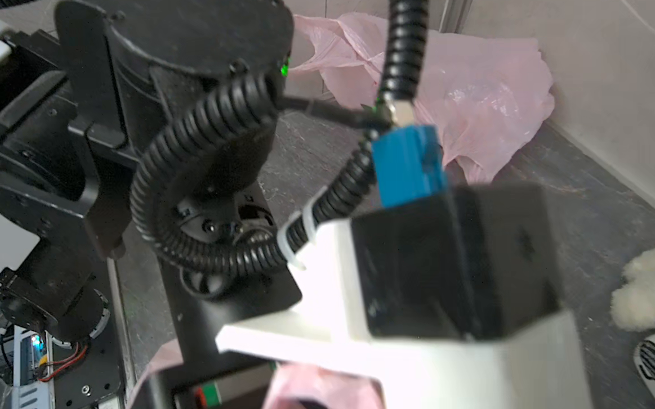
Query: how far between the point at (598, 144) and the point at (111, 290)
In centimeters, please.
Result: Best guess: 74.0 cm.
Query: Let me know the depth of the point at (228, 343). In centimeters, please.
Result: I'd say 11.1 cm.
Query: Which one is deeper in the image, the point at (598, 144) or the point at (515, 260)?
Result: The point at (598, 144) is more distant.
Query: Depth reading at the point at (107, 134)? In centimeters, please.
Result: I'd estimate 13.3 cm.
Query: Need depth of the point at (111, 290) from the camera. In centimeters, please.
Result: It's roughly 45.0 cm from the lens.
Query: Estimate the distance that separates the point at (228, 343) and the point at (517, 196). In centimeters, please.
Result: Approximately 8.6 cm.
